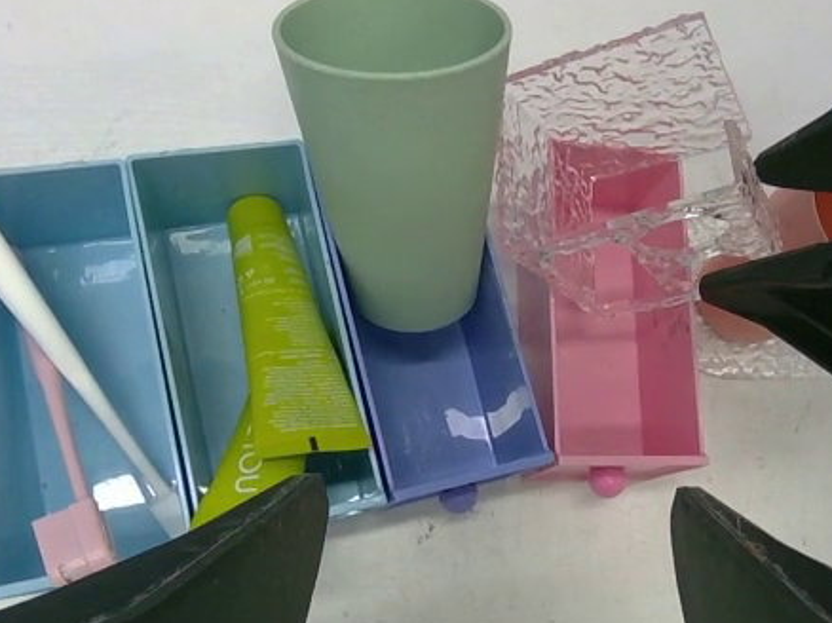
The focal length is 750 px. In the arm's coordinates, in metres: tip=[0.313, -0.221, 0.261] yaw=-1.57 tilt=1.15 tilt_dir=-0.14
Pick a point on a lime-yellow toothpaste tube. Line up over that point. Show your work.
Lime-yellow toothpaste tube: at (302, 403)
Going straight down, the gripper lands at: (366, 557)
Error right in the picture ≈ -0.037 m
Error up in the picture ≈ 0.057 m
Picture right, in the arm's axes = (cos(yaw), sin(yaw)) = (cos(-1.57), sin(-1.57)) = (0.001, -1.000)
Picture up, in the arm's axes = (-sin(yaw), cos(yaw)) = (1.000, 0.001)
Move = error right × picture right + error up × picture up = -0.037 × (0.001, -1.000) + 0.057 × (1.000, 0.001) = (0.057, 0.037) m
Target = tip + move = (0.313, -0.221) + (0.057, 0.037) = (0.370, -0.184) m
Length of the move = √(0.057² + 0.037²) = 0.068 m
Lined up to begin with (within 0.02 m)? 0.068 ≥ 0.02, so no
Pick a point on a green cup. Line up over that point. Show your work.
Green cup: at (413, 158)
Going straight down, the gripper lands at: (366, 557)
Error right in the picture ≈ -0.007 m, after correcting for the viewing angle (in raw pixels, the point is right of the landing spot)
Error up in the picture ≈ 0.135 m
Picture right, in the arm's axes = (cos(yaw), sin(yaw)) = (cos(-1.57), sin(-1.57)) = (0.001, -1.000)
Picture up, in the arm's axes = (-sin(yaw), cos(yaw)) = (1.000, 0.001)
Move = error right × picture right + error up × picture up = -0.007 × (0.001, -1.000) + 0.135 × (1.000, 0.001) = (0.135, 0.007) m
Target = tip + move = (0.313, -0.221) + (0.135, 0.007) = (0.448, -0.214) m
Length of the move = √(0.135² + 0.007²) = 0.135 m
Lined up to begin with (within 0.02 m)? 0.135 ≥ 0.02, so no
